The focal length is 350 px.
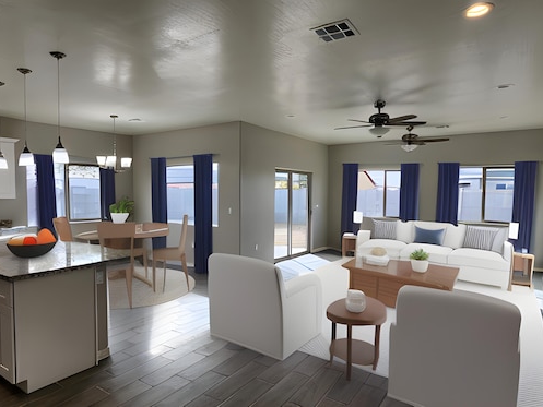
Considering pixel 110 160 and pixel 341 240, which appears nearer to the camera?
pixel 110 160

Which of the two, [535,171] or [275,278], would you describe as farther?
[535,171]

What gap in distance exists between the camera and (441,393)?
2.33 m

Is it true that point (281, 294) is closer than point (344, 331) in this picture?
Yes

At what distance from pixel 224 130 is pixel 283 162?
61.5 inches

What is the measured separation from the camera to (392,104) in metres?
4.86

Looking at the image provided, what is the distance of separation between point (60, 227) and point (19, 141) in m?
1.99

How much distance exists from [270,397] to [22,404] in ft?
5.78

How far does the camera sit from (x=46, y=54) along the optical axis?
300 centimetres

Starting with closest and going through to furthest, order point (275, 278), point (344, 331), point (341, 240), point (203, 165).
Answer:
point (275, 278), point (344, 331), point (203, 165), point (341, 240)

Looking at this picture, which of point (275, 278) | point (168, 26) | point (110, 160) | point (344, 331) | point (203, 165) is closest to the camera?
point (168, 26)

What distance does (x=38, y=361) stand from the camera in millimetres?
2552

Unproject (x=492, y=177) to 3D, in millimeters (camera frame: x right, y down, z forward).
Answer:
(4525, -541, 7328)

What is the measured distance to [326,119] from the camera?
5.89 m

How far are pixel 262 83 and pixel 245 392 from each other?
3087 millimetres

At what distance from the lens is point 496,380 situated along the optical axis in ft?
7.05

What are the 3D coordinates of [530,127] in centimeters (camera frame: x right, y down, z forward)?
(479, -142, 664)

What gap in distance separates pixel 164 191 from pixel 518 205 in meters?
6.91

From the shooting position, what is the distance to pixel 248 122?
20.2 feet

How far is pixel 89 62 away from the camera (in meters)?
3.22

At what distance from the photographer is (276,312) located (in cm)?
306

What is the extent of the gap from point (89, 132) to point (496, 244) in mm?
7859

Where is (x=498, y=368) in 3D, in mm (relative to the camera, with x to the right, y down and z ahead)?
(1354, 986, 2130)
